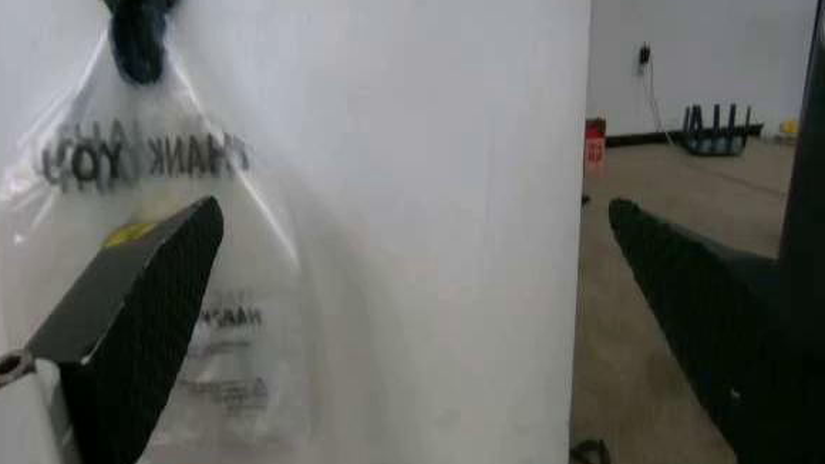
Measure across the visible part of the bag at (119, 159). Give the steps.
True size ≈ 27.1 cm
Edges: (11, 165), (257, 152)
Size in the image = √((257 − 11)² + (165 − 152)²) = 246 px
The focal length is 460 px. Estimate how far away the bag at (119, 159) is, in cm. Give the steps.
Distance = focal length × true size / size in the image = 460 × 27.1 / 246 = 50.7 cm
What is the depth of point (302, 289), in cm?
49.9
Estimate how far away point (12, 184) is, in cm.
49.4
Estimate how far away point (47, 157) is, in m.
0.486
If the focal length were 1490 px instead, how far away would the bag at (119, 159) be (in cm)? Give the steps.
Distance = focal length × true size / size in the image = 1490 × 27.1 / 246 = 164.1 cm
